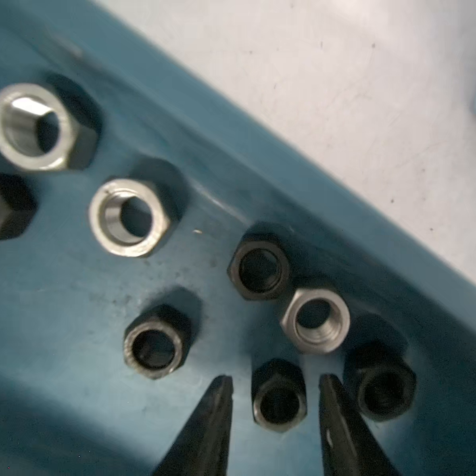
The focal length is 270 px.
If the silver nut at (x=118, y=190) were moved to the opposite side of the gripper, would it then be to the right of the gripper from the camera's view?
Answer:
Yes
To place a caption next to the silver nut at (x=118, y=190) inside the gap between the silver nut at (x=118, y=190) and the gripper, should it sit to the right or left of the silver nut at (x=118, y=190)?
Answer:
Right
